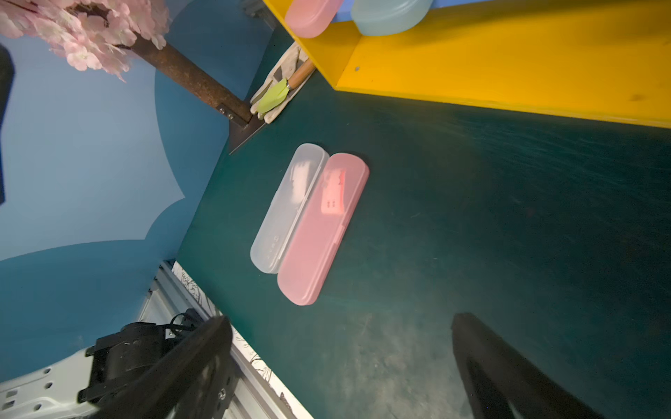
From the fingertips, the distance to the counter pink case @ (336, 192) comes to 0.266 m.
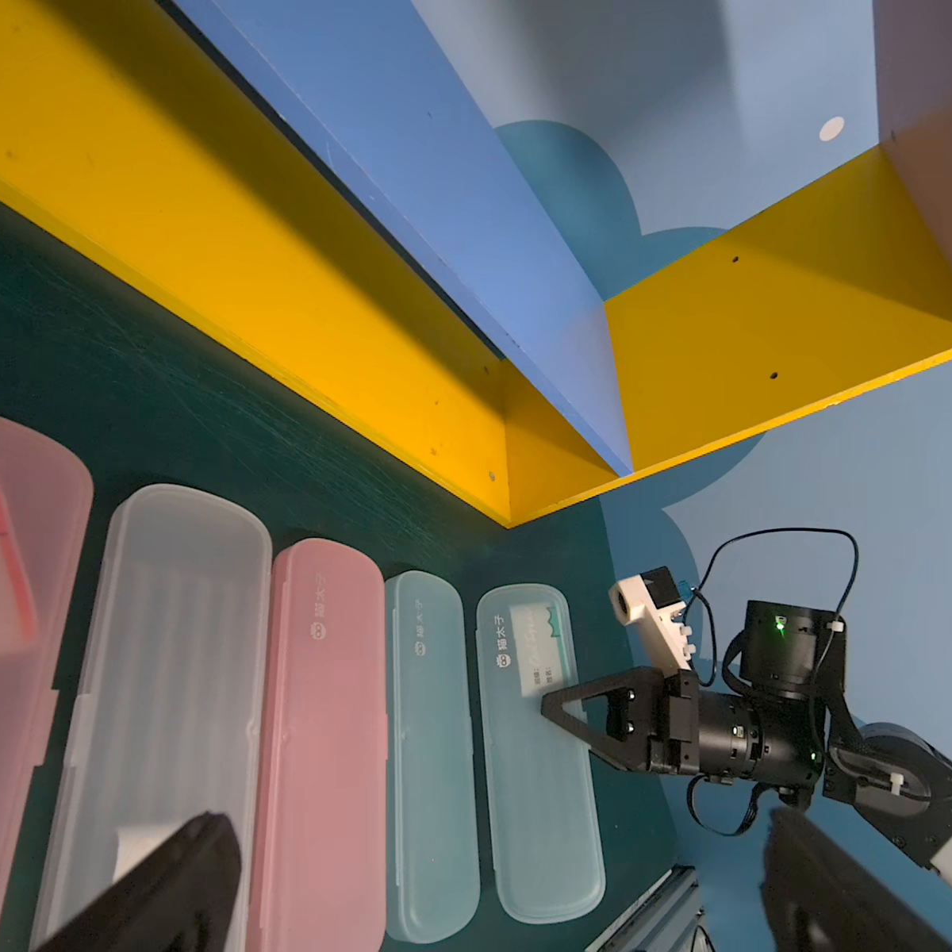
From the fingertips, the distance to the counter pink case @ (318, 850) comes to 0.229 m.
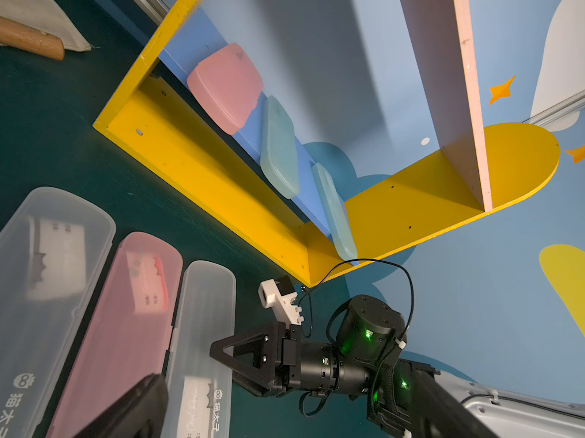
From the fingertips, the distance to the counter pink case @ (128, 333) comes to 0.228 m.
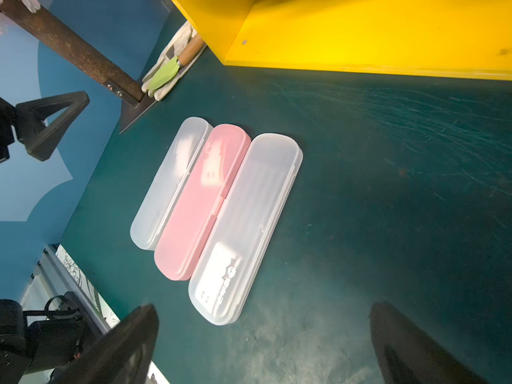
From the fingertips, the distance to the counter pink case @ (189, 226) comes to 0.249 m.
